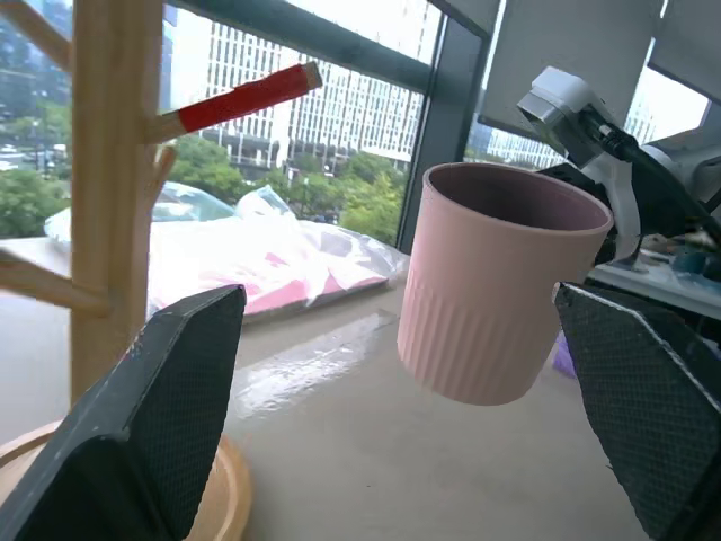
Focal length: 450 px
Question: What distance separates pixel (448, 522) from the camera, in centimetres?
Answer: 24 cm

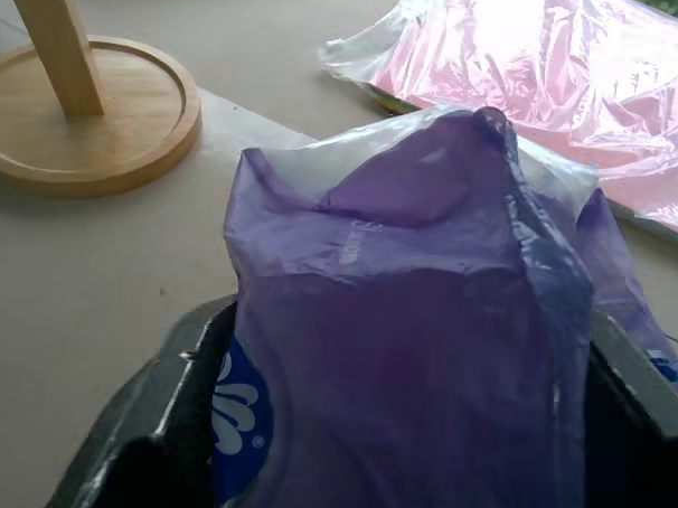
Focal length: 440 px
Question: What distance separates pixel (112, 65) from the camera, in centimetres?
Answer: 24 cm

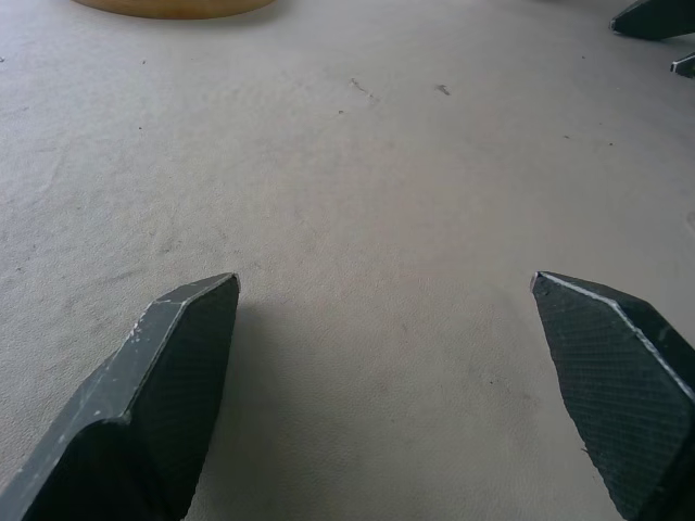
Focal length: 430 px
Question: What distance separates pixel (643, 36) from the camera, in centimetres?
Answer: 27 cm

